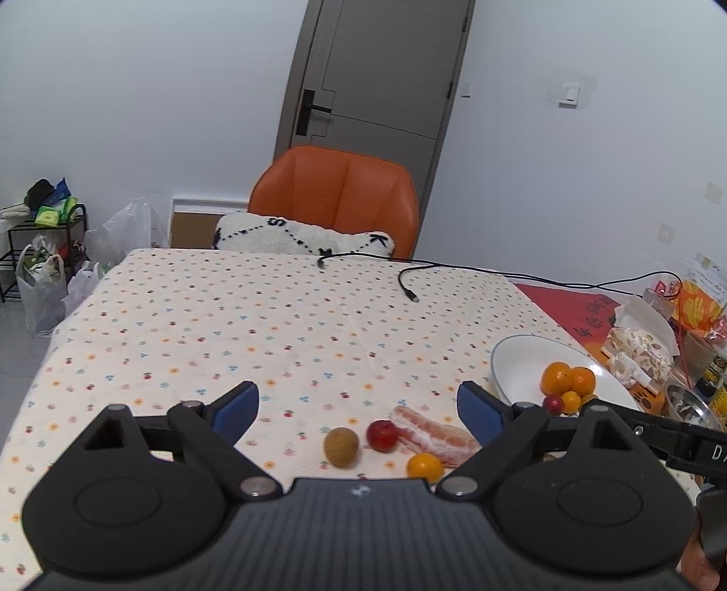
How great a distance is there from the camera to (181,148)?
1.391 m

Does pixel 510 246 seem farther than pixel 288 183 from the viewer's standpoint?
Yes

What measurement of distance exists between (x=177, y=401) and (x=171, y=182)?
1.588 m

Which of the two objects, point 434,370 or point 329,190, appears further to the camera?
point 329,190

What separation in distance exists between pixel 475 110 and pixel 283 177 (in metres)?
1.136

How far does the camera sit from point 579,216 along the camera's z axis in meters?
0.972

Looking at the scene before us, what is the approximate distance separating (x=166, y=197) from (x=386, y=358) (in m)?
1.609

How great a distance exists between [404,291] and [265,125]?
1367mm

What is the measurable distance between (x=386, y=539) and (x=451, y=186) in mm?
1814

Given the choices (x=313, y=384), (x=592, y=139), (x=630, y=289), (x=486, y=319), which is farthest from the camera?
(x=592, y=139)

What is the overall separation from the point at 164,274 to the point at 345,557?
464mm

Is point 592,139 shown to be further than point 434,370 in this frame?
Yes

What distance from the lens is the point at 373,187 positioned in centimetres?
95.0

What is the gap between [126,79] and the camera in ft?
3.635

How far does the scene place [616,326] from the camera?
0.469m

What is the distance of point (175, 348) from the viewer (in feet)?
0.961

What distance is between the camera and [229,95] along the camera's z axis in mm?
1345

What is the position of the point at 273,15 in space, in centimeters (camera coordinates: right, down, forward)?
(-42.3, -134.5, 119.9)

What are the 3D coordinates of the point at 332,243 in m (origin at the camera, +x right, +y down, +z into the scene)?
(-0.082, -0.137, 0.888)

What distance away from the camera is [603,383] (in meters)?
0.343

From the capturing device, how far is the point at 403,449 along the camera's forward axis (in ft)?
0.826

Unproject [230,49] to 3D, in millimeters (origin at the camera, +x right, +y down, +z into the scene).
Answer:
(-624, -1170, 1225)

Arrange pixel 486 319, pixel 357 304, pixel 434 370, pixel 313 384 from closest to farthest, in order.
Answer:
pixel 313 384, pixel 434 370, pixel 357 304, pixel 486 319
